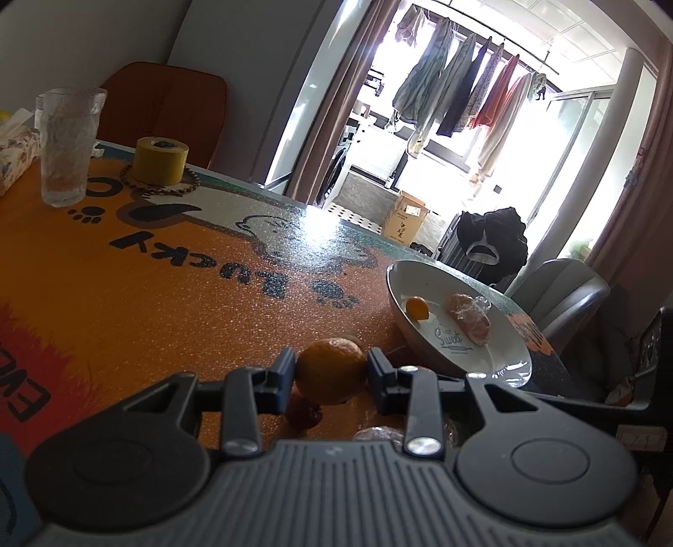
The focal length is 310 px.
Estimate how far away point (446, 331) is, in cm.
34.5
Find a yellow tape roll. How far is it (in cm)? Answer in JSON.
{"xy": [160, 158], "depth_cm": 34.3}
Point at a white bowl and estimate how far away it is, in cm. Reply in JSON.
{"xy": [501, 363], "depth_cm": 31.7}
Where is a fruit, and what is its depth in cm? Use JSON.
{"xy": [330, 373], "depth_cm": 13.0}
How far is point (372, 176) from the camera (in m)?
2.952
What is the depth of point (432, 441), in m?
0.061
